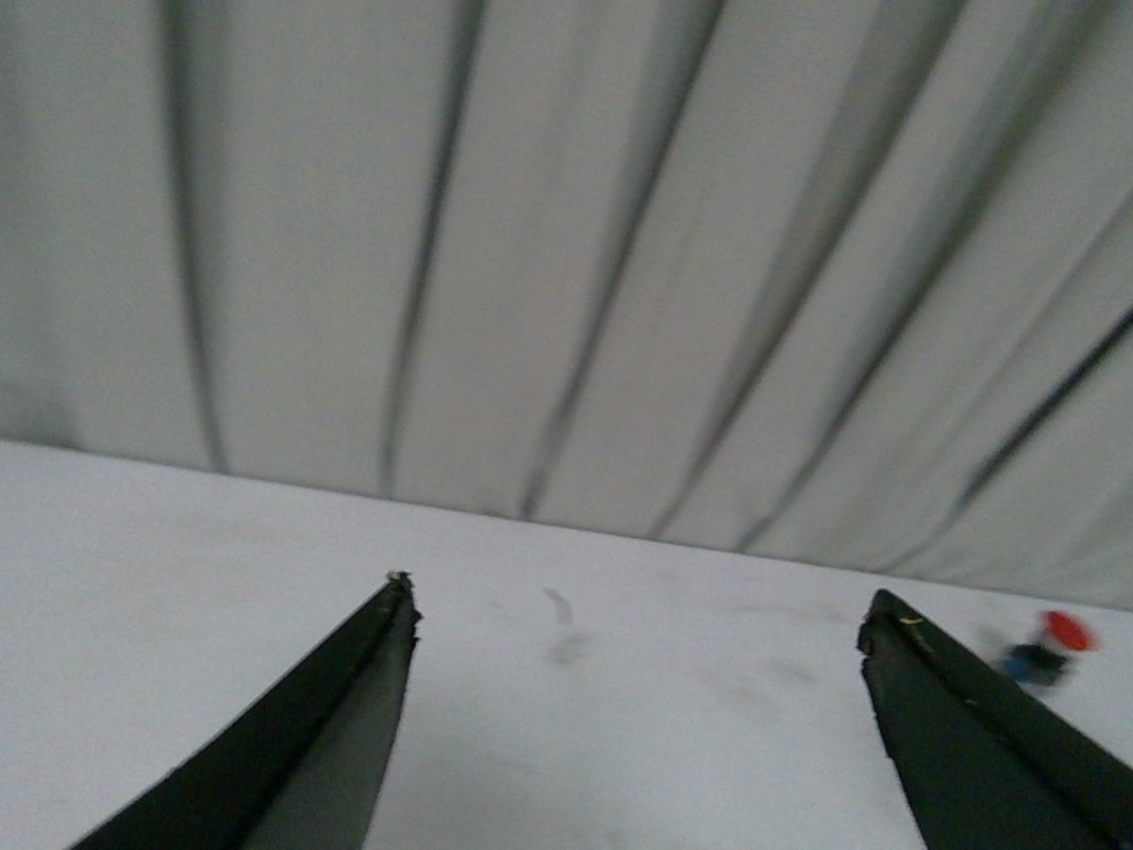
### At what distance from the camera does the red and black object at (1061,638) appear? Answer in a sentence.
From the lens, the red and black object at (1061,638) is about 20.6 inches away.

